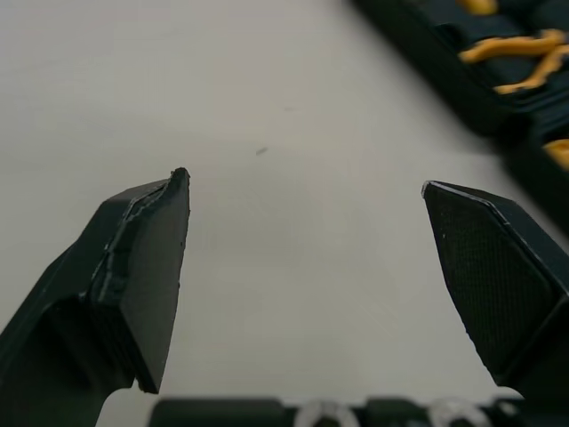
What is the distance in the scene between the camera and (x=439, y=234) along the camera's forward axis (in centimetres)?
9.2

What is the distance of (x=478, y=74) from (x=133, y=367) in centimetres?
27.5

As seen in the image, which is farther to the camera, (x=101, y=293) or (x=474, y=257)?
(x=474, y=257)

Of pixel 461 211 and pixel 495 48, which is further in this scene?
pixel 495 48

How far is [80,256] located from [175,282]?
0.03m

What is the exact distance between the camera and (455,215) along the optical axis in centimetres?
8.4

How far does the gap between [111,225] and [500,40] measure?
0.31 metres

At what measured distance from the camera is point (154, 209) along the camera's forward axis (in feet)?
0.23

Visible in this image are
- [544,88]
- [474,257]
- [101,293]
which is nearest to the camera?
[101,293]

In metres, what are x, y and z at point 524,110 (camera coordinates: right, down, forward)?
(0.156, -0.066, 0.224)

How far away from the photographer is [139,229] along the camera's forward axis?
62mm

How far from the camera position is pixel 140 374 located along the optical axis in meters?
0.06

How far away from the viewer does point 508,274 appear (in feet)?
0.21

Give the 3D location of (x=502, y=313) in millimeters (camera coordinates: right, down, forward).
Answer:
(42, 19, 66)

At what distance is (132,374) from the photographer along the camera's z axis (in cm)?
6.4

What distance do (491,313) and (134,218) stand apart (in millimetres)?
72

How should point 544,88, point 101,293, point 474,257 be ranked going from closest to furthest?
point 101,293, point 474,257, point 544,88

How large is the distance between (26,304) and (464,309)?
3.39 inches

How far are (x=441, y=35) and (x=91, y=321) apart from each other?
295 millimetres

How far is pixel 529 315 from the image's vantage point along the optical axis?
0.195ft

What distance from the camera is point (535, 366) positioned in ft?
0.20

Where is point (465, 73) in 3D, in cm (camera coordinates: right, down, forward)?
(12.9, -9.9, 24.7)

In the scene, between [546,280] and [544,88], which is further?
[544,88]
